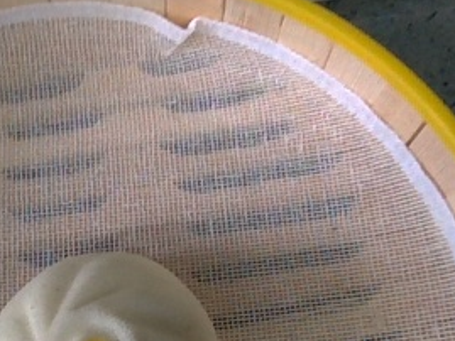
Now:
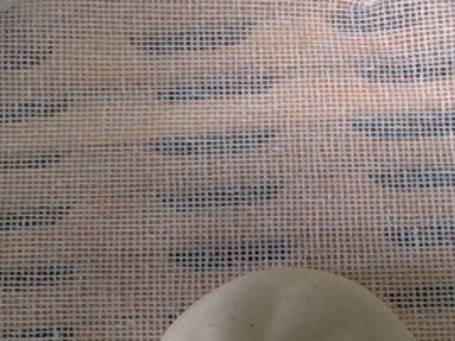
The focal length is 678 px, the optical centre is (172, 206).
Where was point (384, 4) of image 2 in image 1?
[180, 52]
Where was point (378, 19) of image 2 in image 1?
[177, 64]
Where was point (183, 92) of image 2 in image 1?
[28, 130]
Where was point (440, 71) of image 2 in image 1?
[226, 100]
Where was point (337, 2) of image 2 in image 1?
[145, 54]
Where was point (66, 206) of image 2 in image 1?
out of view
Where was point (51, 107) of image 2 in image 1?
out of view
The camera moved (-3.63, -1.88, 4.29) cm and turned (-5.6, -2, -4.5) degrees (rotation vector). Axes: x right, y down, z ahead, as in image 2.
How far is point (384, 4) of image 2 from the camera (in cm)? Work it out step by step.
Match in image 1: (180, 52)
Lens distortion: small
Without the rotation = (180, 52) rotated by (5.6, 2, 4.5) degrees = (219, -18)
Shift in x = 219 − 384 = -165 px
Pixels from centre = 219 − 172 = 47 px
Depth = (focal length × move right − pixels from centre × move ahead) ÷ shift = (678 × (-3.63) − 47 × 4.29) ÷ (-165) = (-2461.14 − 201.63) ÷ (-165) = -2662.77 ÷ (-165) = 16.1 cm
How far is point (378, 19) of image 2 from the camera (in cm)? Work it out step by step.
Match in image 1: (177, 64)
Lens distortion: small
Without the rotation = (177, 64) rotated by (5.6, 2, 4.5) degrees = (215, -5)
Shift in x = 215 − 378 = -163 px
Pixels from centre = 215 − 172 = 43 px
Depth = (focal length × move right − pixels from centre × move ahead) ÷ shift = (678 × (-3.63) − 43 × 4.29) ÷ (-163) = (-2461.14 − 184.47) ÷ (-163) = -2645.61 ÷ (-163) = 16.2 cm
